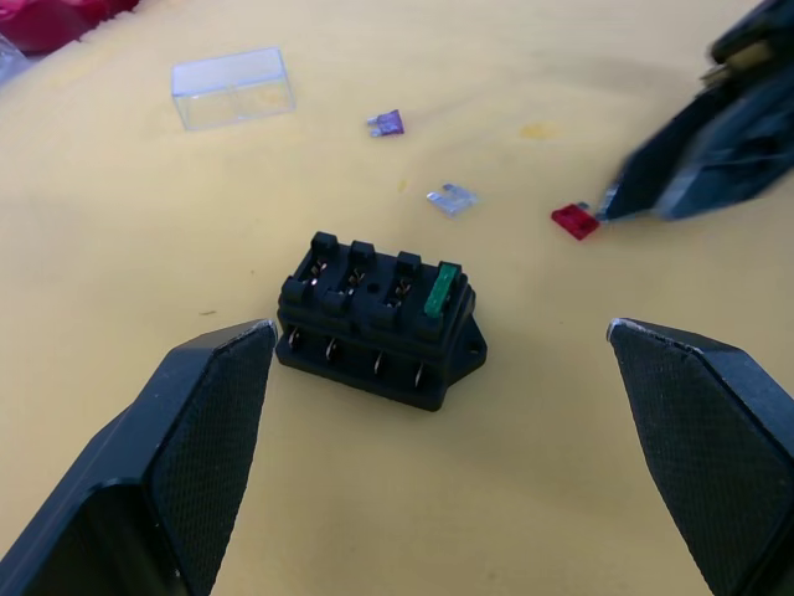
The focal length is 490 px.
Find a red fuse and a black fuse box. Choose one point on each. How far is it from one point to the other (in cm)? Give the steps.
Red fuse: pixel (572, 217), depth ≈ 22.3 cm
Black fuse box: pixel (379, 323), depth ≈ 15.8 cm
Offset in the image plane ≈ 9.7 cm
Depth offset = 22.3 - 15.8 = 6.5 cm
Straight-line distance = √(offset in the image plane² + depth offset²) = √(9.7² + 6.5²) = 11.7 cm
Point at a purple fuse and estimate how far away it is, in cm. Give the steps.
Location: (385, 124)
Opposite edges: (371, 128), (401, 121)
Span in pixels = √((401 - 371)² + (128 - 121)²) = 31 px
Physical span ≈ 1.8 cm
Depth = focal length × physical span / span in pixels = 490 × 1.8 / 31 = 28.5 cm
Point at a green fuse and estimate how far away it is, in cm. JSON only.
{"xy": [439, 292], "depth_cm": 15.6}
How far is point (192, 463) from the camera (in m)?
0.06
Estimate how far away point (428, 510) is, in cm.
15.0
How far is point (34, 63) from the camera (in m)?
0.34
